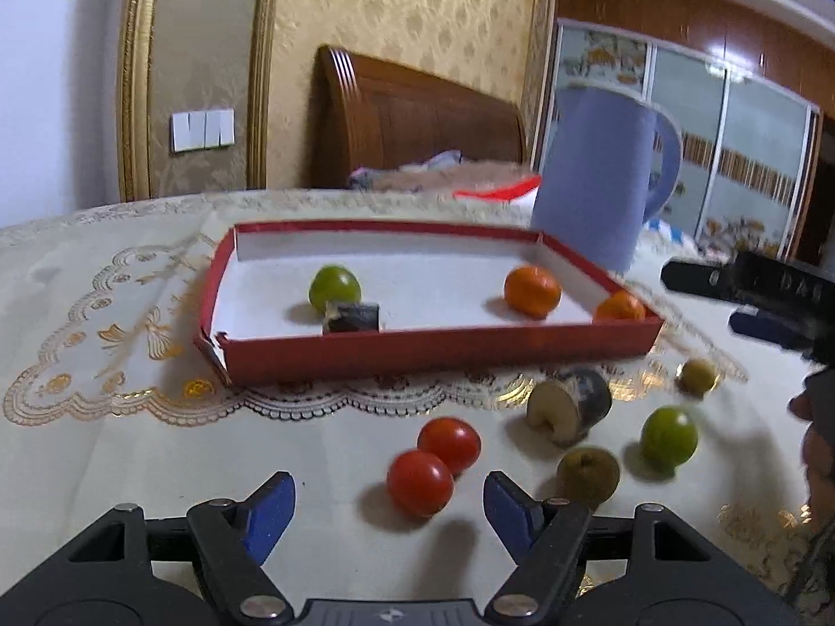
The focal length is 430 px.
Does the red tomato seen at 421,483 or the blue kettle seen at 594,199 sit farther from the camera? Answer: the blue kettle
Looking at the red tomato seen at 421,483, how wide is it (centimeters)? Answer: roughly 2.7 cm
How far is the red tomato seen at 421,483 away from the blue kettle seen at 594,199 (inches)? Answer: roughly 17.7 in
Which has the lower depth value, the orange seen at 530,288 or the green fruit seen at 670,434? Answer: the green fruit
